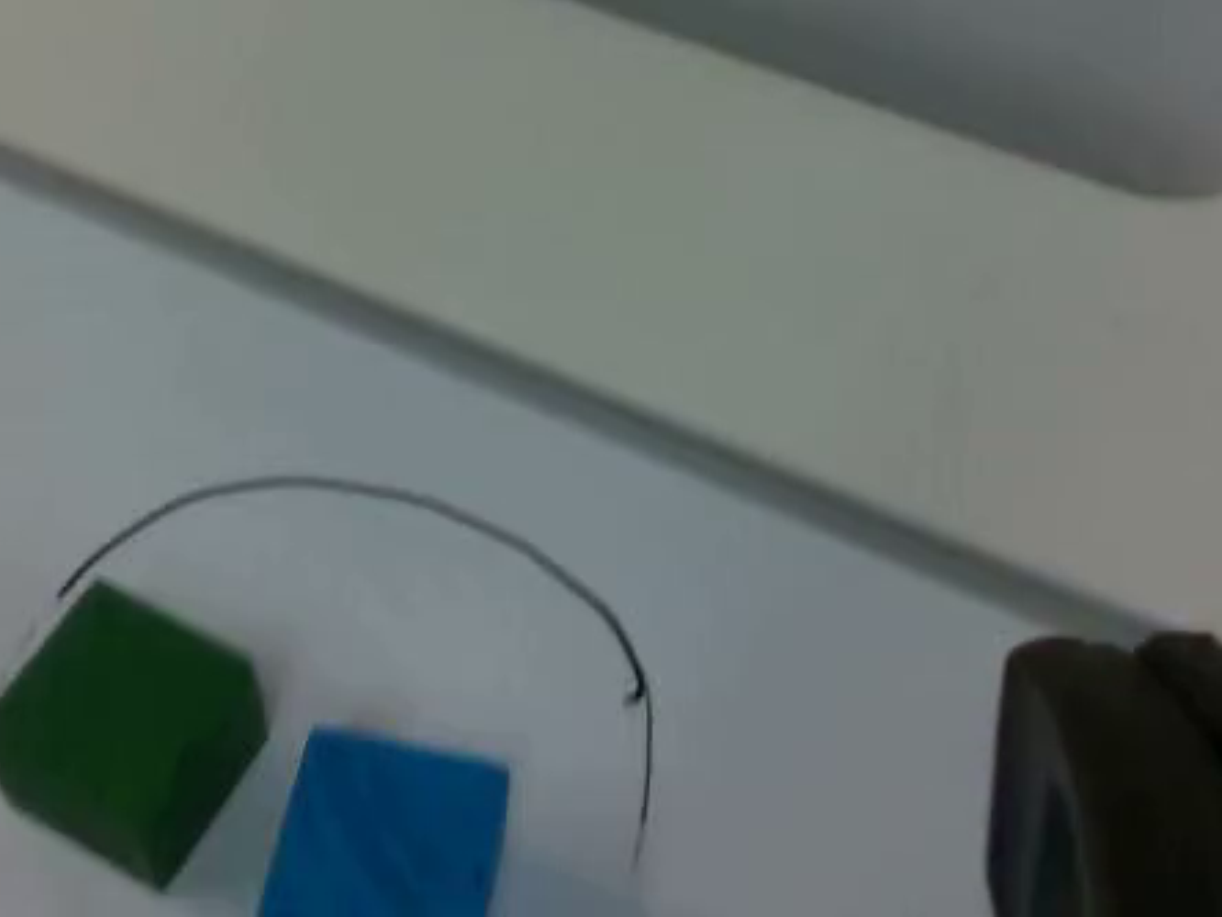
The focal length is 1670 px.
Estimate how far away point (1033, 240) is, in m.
0.58
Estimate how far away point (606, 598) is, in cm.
48.8
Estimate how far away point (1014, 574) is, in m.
0.50
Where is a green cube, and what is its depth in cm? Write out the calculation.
Position in the image: (119, 731)
Edges: (58, 829), (192, 628)
Size in the image = √((192 - 58)² + (829 - 628)²) = 242 px
Physical size ≈ 6.1 cm
Depth = focal length · physical size / size in the image = 1670 · 6.1 / 242 = 42.1 cm
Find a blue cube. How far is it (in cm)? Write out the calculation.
Position in the image: (389, 830)
Edges: (282, 822), (502, 837)
Size in the image = √((502 - 282)² + (837 - 822)²) = 221 px
Physical size ≈ 5.1 cm
Depth = focal length · physical size / size in the image = 1670 · 5.1 / 221 = 38.5 cm
